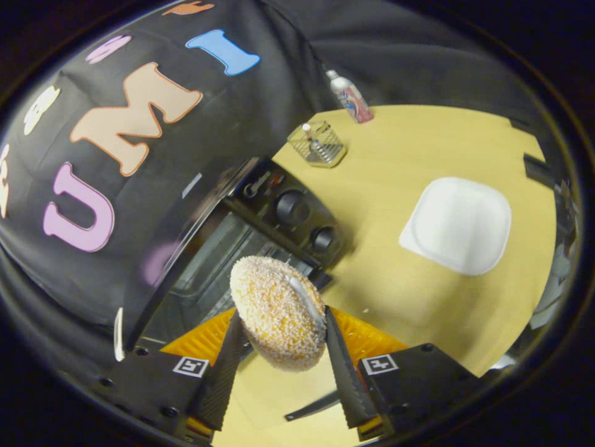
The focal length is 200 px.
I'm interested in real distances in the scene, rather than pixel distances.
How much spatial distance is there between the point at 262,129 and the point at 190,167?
288 millimetres

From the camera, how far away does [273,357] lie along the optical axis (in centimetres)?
9.9

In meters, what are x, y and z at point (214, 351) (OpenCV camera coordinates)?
(-0.039, 0.071, 0.073)

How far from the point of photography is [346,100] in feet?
1.492

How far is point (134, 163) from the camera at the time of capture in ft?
1.427

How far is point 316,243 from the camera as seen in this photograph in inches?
8.78

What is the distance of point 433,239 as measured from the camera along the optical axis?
0.724 feet

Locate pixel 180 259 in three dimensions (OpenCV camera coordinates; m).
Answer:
(-0.099, 0.034, 0.150)

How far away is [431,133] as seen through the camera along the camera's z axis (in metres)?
0.334

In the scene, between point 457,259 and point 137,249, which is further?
point 137,249

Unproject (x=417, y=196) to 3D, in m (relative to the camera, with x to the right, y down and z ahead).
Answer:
(0.190, -0.051, 0.280)

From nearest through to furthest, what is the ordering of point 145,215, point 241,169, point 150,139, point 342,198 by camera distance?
point 241,169 < point 342,198 < point 150,139 < point 145,215

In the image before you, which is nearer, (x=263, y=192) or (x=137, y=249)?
(x=263, y=192)

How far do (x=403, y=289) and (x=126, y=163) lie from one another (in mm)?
731

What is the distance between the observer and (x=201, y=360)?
0.059 m

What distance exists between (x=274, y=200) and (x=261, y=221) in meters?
0.024

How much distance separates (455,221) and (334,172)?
289 mm

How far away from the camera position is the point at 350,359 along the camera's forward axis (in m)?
0.070

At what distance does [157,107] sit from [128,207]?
0.370m

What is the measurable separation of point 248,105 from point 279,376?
80.9cm

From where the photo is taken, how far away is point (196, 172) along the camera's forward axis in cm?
56.9

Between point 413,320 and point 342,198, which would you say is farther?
point 342,198

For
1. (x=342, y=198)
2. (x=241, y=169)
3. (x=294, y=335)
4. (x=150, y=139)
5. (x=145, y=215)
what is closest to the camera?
(x=294, y=335)
